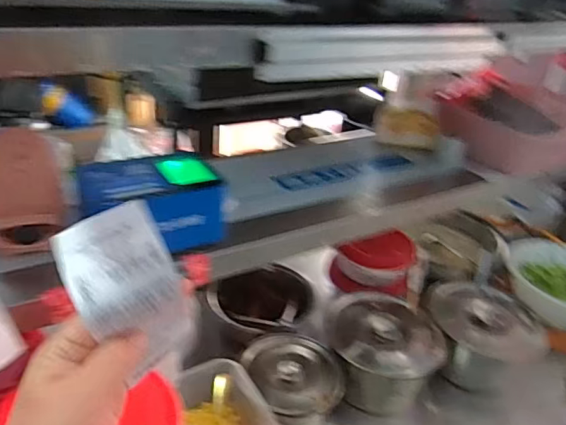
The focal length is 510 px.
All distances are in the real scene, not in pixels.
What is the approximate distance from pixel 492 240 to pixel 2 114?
6.224 ft

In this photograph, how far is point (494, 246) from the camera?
4.123 ft

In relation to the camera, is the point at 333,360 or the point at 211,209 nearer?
the point at 211,209

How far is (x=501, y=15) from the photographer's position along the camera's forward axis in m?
0.922

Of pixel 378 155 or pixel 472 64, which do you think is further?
pixel 378 155

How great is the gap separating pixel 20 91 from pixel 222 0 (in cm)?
182.2

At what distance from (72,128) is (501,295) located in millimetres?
1918

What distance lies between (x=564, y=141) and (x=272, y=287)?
806 mm

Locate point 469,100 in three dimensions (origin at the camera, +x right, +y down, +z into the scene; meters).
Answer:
(0.415, -0.248, 1.127)

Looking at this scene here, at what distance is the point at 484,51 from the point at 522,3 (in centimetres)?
21.0

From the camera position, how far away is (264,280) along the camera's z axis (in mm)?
1055

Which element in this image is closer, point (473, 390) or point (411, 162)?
point (473, 390)

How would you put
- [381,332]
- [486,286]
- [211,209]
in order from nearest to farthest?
1. [211,209]
2. [381,332]
3. [486,286]

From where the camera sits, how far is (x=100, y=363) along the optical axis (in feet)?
0.924

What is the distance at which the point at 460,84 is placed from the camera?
3.827ft

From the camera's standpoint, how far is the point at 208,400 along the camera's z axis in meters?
0.758

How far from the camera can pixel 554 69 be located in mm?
1385

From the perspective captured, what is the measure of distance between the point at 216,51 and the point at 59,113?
1888mm

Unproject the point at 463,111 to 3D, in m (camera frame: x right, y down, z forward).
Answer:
(0.408, -0.228, 1.145)

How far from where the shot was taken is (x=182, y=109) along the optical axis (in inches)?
38.47

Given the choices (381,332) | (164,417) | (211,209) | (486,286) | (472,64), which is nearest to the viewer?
(164,417)

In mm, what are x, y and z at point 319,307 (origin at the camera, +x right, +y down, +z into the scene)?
(67, 171, 915)

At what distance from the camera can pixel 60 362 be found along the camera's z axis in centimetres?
27.9
